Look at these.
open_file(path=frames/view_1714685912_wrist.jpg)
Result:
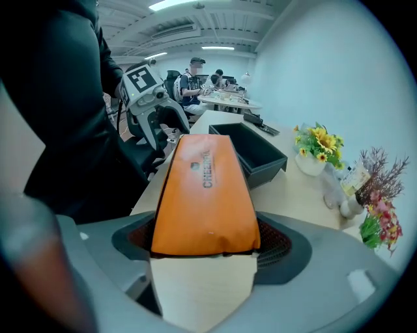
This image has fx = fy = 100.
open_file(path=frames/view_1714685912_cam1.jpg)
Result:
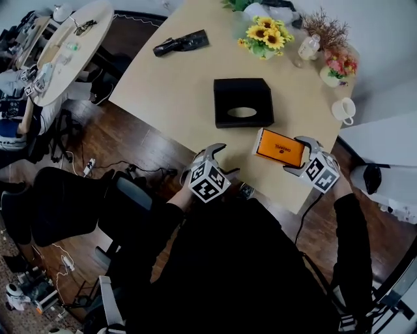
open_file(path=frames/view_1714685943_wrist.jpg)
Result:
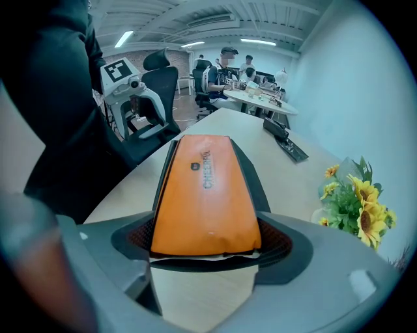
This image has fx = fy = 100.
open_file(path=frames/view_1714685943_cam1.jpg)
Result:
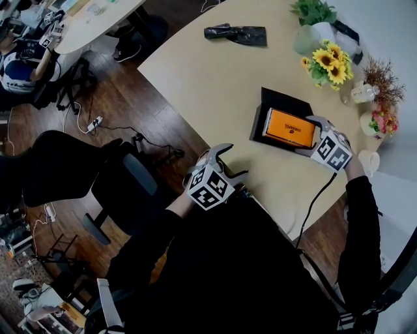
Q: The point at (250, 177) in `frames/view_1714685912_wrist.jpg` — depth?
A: 7.2 inches.
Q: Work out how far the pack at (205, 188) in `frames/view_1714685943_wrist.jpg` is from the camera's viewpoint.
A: 3.8 inches.
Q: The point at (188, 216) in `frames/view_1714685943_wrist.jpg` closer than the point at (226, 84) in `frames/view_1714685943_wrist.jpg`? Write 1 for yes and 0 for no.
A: 1
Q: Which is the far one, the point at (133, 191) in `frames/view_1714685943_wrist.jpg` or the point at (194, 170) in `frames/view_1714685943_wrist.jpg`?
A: The point at (133, 191) in `frames/view_1714685943_wrist.jpg`.
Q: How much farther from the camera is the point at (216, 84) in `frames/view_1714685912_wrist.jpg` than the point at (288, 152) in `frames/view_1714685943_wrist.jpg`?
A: 92.9 inches.
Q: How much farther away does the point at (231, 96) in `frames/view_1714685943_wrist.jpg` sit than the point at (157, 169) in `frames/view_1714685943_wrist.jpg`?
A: 26.1 inches.
